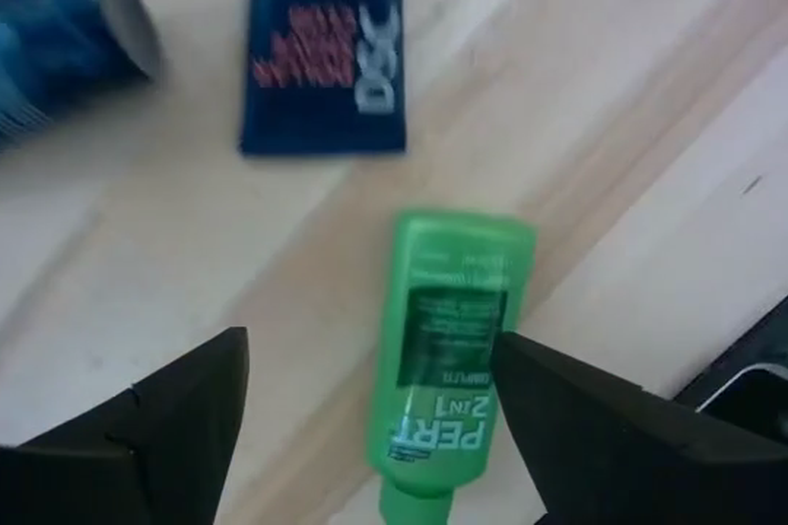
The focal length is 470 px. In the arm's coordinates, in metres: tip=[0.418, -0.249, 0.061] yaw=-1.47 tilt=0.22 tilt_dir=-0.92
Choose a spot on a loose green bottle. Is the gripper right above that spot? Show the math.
Loose green bottle: pixel (441, 347)
Going straight down, the gripper lands at: (336, 298)
Gap right in the image ≈ 0.024 m
Gap up in the image ≈ -0.007 m
Image right, in the arm's axes = (cos(yaw), sin(yaw)) = (cos(-1.47), sin(-1.47)) = (0.101, -0.995)
Image up, in the arm's axes = (-sin(yaw), cos(yaw)) = (0.995, 0.101)
Move = gap right * image right + gap up * image up = 0.024 * (0.101, -0.995) + (-0.007) * (0.995, 0.101) = (-0.005, -0.025) m
Goal = tip + move = (0.418, -0.249) + (-0.005, -0.025) = (0.413, -0.274) m
Length of the move = sqrt((-0.005)^2 + (-0.025)^2) = 0.025 m
Lined up (within 0.02 m)? 0.025 >= 0.02, so no
